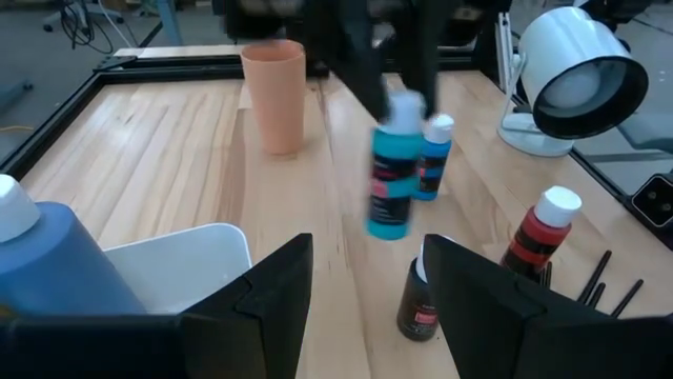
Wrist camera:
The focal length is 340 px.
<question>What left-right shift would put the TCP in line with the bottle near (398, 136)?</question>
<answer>right by 2.2 cm</answer>
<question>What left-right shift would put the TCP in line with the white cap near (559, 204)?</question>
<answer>right by 15.4 cm</answer>
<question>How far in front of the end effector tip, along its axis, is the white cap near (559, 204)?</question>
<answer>13.8 cm</answer>
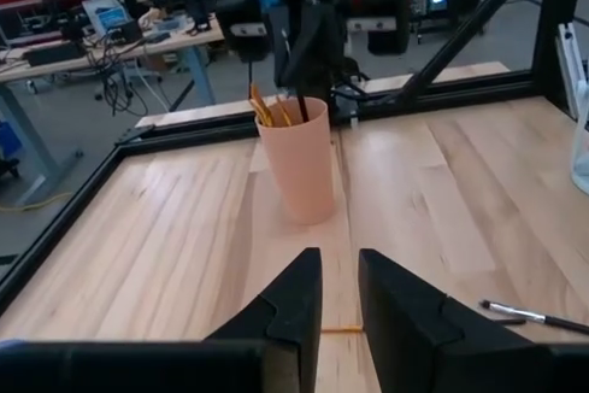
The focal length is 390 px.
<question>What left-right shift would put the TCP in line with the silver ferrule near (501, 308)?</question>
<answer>right by 15.4 cm</answer>
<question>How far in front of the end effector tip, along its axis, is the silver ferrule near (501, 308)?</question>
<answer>18.0 cm</answer>
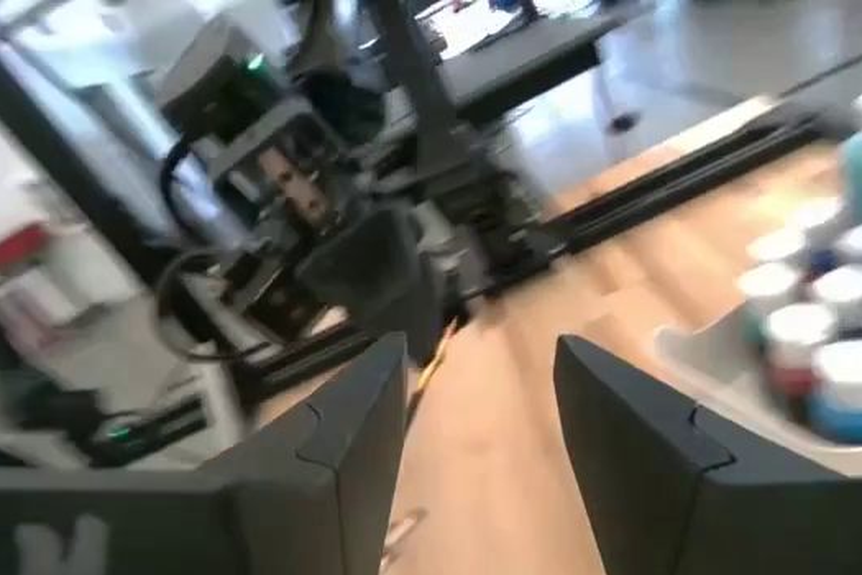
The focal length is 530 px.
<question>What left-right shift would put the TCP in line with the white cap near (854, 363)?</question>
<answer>right by 17.5 cm</answer>
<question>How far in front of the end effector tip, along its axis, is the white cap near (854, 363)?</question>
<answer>11.5 cm</answer>
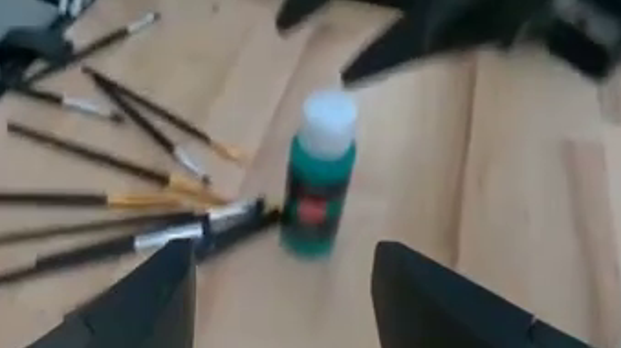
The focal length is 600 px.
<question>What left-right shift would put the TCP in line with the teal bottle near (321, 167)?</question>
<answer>right by 3.1 cm</answer>
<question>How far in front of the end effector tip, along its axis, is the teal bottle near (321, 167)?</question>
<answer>18.9 cm</answer>
